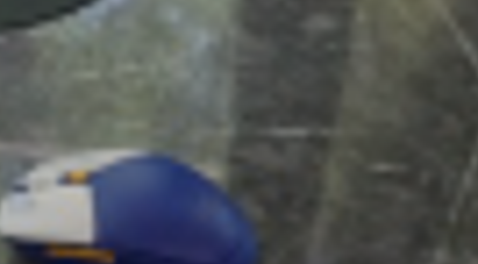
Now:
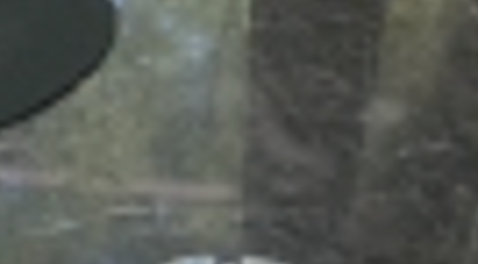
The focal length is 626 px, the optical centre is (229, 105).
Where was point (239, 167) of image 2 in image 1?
[207, 50]
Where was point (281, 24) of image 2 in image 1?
out of view
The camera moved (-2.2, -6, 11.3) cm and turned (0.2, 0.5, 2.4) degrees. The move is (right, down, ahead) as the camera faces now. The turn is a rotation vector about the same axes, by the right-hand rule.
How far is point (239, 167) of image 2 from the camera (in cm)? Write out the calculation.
In image 1: (207, 50)
Lens distortion: small
With the camera's turn undone = (207, 50) rotated by (-0.2, -0.5, -2.4) degrees = (199, 53)
Parallax in y = 53 - 167 = -114 px
Pixels from centre = 53 - 105 = -52 px
Depth = (focal length * move down - pixels from centre * move ahead) / parallax = (626 * (-6) - (-52) * 11.3) / (-114) = (-3756 - (-587.6)) / (-114) = -3168.4 / (-114) = 27.8 cm
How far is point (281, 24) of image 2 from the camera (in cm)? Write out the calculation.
In image 1: out of view, so can't triangulate
Depth ≈ 38.1 cm
